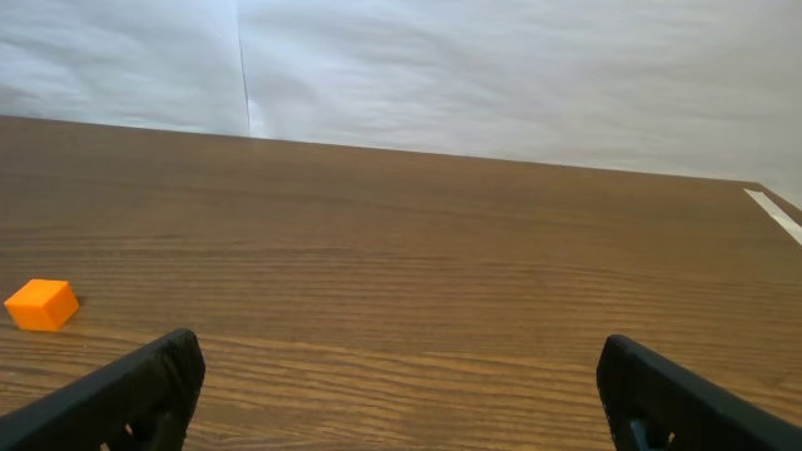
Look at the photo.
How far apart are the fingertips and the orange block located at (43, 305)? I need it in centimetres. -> Roughly 31.3 centimetres.
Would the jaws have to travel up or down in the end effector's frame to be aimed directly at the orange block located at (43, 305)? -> Down.
